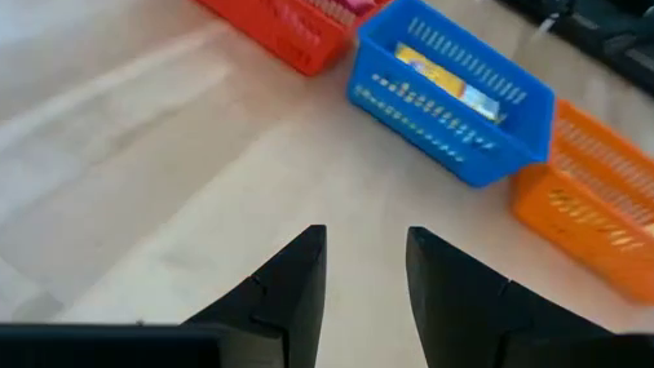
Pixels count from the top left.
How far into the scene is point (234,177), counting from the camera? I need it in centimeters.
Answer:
24.4
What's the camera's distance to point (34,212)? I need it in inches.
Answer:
7.4
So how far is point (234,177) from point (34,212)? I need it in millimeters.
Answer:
98
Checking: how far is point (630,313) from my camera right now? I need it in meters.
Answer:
0.313
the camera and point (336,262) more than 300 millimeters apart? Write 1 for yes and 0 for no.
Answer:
0
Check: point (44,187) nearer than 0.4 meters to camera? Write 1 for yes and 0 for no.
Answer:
1
